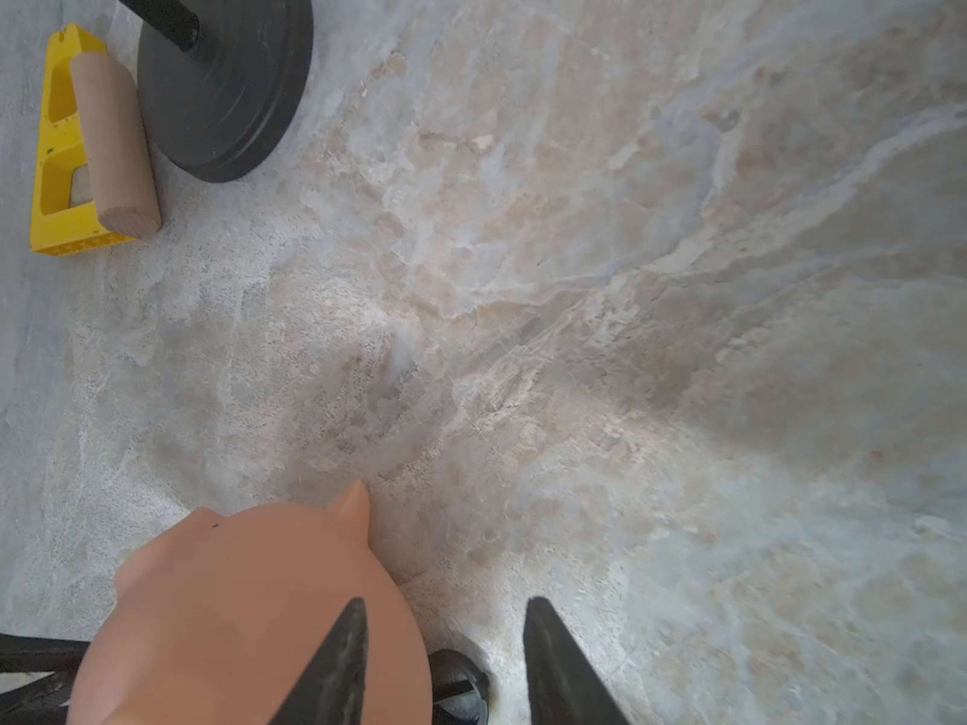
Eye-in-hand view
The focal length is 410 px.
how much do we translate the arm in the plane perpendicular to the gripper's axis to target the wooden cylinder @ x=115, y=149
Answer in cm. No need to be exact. 19 cm to the left, 10 cm up.
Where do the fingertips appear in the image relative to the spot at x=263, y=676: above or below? Above.
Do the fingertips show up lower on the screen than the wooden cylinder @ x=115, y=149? Yes.
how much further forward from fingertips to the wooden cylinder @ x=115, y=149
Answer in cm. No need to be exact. 20 cm.
